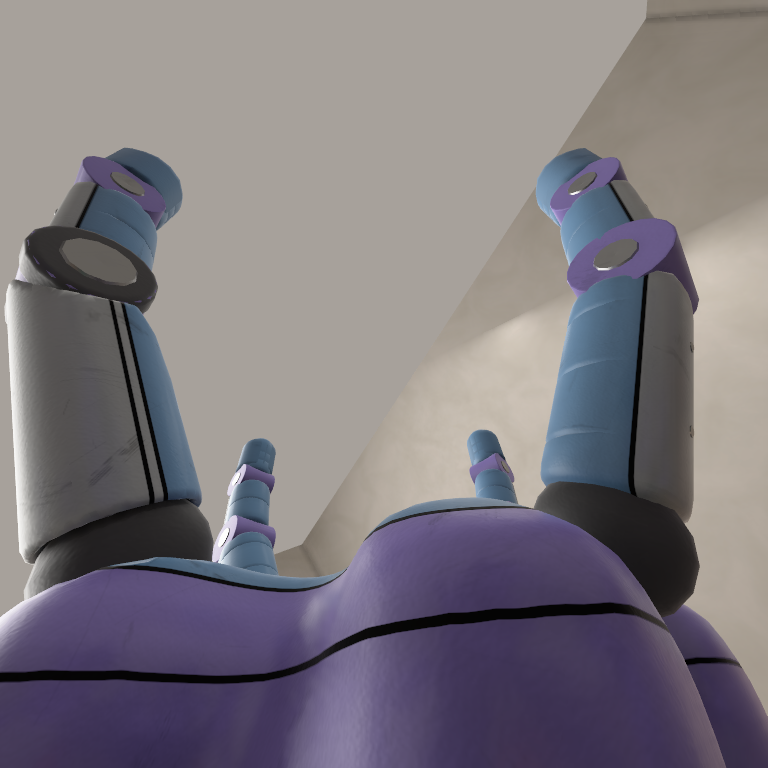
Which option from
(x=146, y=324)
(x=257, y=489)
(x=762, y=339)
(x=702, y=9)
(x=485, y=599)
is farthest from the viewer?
(x=702, y=9)

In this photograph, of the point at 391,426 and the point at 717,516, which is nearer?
the point at 717,516

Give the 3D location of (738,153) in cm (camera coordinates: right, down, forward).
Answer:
(180.2, -117.2, 159.2)

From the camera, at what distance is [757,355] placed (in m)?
1.475

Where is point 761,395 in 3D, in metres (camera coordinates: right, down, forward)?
(1.752, 0.053, 1.454)

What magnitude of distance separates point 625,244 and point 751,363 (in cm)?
220.0

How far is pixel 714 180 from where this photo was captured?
163.5cm

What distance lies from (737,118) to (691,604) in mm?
2452

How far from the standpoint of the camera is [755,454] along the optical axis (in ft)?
4.738

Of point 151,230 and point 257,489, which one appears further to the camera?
point 257,489

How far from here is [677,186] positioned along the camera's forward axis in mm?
1721

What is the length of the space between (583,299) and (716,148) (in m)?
2.614

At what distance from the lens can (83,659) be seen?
1.26 inches

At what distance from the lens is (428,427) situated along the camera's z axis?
246.0cm

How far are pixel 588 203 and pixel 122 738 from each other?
13.3cm

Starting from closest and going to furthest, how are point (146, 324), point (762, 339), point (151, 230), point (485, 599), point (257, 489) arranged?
point (485, 599) < point (146, 324) < point (151, 230) < point (257, 489) < point (762, 339)

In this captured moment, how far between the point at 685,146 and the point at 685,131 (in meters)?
0.089

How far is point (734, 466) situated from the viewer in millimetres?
1479

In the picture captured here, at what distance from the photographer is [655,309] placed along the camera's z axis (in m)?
0.060

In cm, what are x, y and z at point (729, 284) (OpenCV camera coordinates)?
(171.8, -49.5, 155.8)

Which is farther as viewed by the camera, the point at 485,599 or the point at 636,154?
the point at 636,154

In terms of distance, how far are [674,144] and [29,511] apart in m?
2.747

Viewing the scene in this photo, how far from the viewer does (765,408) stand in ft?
4.731
